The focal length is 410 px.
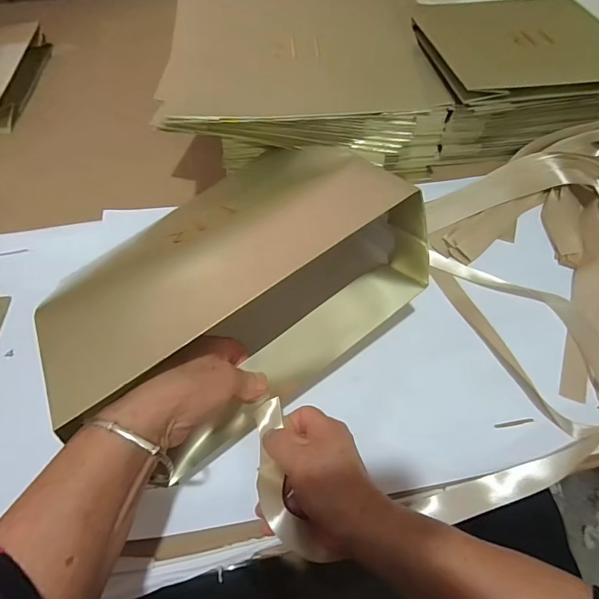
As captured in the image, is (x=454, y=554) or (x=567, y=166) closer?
(x=454, y=554)

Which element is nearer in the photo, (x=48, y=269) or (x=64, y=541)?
(x=64, y=541)

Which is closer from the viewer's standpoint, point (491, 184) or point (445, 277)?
point (445, 277)

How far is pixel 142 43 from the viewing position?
876mm

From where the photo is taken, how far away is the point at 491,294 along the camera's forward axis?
1.597ft

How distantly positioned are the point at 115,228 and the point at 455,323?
0.451 m

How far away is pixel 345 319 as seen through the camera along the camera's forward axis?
0.399 m

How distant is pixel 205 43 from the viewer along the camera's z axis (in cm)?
52.1

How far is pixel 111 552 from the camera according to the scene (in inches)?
10.15

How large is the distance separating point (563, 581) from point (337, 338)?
239mm

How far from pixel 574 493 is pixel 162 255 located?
114.8cm

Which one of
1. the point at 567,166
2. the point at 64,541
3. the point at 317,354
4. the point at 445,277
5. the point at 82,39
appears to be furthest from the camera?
the point at 82,39

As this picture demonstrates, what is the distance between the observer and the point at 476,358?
1.429ft

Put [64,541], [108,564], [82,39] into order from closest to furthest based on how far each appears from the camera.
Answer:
[64,541] < [108,564] < [82,39]

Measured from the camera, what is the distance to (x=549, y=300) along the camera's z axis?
470 mm

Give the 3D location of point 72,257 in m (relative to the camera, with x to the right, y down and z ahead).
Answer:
(-0.295, -0.055, 0.555)

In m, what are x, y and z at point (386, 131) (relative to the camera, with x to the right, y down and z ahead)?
(0.106, -0.202, 0.490)

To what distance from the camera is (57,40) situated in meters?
0.883

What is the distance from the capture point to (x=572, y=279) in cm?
49.2

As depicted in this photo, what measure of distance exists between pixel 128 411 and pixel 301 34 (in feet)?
1.698

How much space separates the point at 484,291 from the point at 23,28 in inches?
39.01

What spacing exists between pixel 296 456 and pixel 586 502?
1047mm

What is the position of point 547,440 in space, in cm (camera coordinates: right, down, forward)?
(24.2, 13.7, 39.1)
